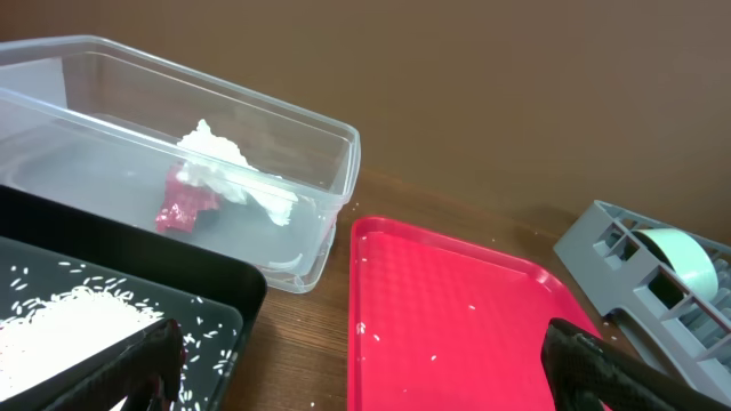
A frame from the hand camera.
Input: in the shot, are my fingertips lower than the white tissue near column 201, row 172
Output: Yep.
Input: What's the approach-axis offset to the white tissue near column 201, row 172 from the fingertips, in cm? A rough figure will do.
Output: The remaining forward travel before the fingers are even with the white tissue near column 201, row 172 is 19 cm.
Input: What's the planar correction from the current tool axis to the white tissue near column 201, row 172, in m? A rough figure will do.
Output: The sideways and vertical offset from the gripper's axis to the white tissue near column 201, row 172 is 0.12 m left and 0.03 m down.
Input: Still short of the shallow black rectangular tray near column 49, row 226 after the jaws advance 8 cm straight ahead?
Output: yep
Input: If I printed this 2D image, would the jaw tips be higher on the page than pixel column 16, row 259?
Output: Nope.
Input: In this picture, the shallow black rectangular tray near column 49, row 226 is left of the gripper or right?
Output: To bring the tool in line with the shallow black rectangular tray near column 49, row 226, nudge it left.
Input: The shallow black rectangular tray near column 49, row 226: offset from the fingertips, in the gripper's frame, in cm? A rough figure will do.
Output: In the end effector's own frame, reaching the shallow black rectangular tray near column 49, row 226 takes a move of 23 cm left, 6 cm down and 17 cm forward.
